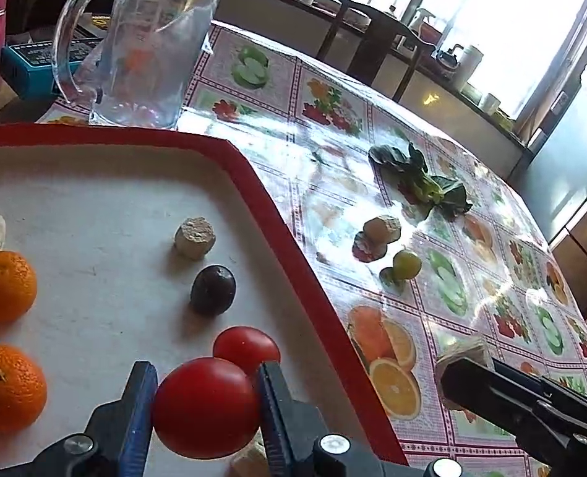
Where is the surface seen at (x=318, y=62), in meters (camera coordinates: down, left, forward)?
(-0.268, -0.049, 0.544)

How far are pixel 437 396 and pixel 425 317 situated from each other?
78mm

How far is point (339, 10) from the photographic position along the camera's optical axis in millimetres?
1346

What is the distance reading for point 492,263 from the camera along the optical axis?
494 mm

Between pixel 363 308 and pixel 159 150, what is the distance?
7.73 inches

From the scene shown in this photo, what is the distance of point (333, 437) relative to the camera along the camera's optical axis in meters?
0.080

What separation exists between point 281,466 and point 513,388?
0.364 feet

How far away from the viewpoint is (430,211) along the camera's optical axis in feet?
1.590

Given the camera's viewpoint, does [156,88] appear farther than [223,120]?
No

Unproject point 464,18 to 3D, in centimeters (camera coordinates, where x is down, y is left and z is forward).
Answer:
(-106.1, -89.5, 150.2)

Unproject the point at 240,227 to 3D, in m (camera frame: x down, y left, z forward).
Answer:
(-0.008, 0.038, 0.273)

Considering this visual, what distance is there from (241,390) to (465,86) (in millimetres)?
1970

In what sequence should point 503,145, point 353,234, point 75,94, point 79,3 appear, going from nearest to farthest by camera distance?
point 79,3 → point 75,94 → point 353,234 → point 503,145

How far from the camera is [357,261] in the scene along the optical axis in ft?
1.059

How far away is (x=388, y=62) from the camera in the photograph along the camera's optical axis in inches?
58.78

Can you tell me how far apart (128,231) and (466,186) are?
1.836 feet

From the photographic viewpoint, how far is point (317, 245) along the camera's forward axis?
310 millimetres

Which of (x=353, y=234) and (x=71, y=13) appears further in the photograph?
(x=353, y=234)

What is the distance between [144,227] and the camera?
230mm

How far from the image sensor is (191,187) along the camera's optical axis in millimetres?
281

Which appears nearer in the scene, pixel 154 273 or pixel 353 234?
pixel 154 273

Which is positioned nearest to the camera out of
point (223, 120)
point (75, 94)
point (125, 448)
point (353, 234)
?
point (125, 448)

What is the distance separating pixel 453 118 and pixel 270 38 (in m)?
0.923
